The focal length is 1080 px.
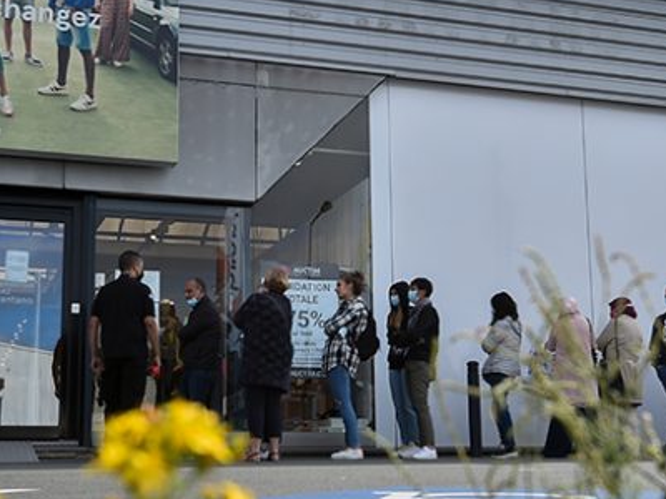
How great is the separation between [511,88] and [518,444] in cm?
1085

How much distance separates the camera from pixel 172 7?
1145cm

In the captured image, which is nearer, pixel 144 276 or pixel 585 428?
pixel 585 428

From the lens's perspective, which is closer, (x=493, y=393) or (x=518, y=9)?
(x=493, y=393)

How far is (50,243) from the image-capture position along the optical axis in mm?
11145

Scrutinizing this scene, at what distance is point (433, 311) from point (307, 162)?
8.90 feet

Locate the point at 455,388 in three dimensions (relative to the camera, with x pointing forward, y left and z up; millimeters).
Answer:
(1975, -225, -256)

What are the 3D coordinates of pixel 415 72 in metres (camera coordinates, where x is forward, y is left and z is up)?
(12.24, -0.93, 1.99)

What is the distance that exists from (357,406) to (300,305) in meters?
1.33

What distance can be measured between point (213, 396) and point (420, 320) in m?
2.34

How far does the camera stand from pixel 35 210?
11134mm

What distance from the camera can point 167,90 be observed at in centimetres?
1126

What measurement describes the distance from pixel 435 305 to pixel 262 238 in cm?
203

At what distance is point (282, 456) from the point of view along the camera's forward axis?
1099 cm

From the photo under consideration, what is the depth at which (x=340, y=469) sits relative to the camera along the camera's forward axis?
777 cm

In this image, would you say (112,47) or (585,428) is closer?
(585,428)

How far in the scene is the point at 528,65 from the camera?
501 inches

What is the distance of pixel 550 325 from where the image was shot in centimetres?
204

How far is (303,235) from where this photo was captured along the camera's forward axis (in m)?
12.3

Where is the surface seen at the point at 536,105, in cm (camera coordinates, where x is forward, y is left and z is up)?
(1272, -239, 168)

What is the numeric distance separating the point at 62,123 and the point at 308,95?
2698 millimetres
